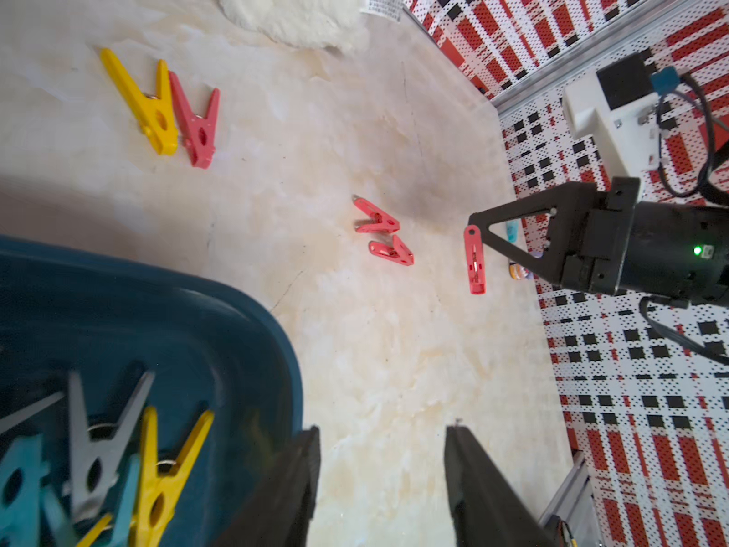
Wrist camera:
The spot at [49, 143] is at a depth of 156 mm.
The spot at [150, 378] has a depth from the camera of 151 mm.
The camera is separated from the spot at [248, 510] by 64 mm.
